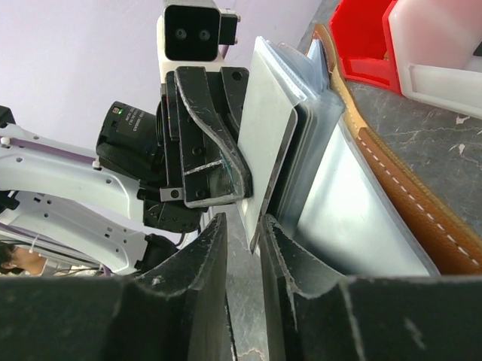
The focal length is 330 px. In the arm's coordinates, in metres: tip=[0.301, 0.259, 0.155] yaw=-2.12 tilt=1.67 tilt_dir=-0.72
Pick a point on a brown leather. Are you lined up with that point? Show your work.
Brown leather: at (462, 256)
Going straight down, the gripper lands at: (454, 306)
Error right in the image: about 0.066 m
Error up in the image: about -0.057 m, after correcting for the viewing angle (in raw pixels, the point is above the landing spot)
Image right, in the arm's axes = (cos(yaw), sin(yaw)) = (cos(-2.12), sin(-2.12)) = (-0.522, -0.853)
Image up, in the arm's axes = (-sin(yaw), cos(yaw)) = (0.853, -0.522)
Move = error right * image right + error up * image up = 0.066 * (-0.522, -0.853) + (-0.057) * (0.853, -0.522) = (-0.083, -0.027) m
New position = tip + move = (0.301, 0.259) + (-0.083, -0.027) = (0.218, 0.232) m
Distance to move = sqrt((-0.083)^2 + (-0.027)^2) = 0.087 m
Lined up (within 0.02 m)? 0.087 >= 0.02, so no
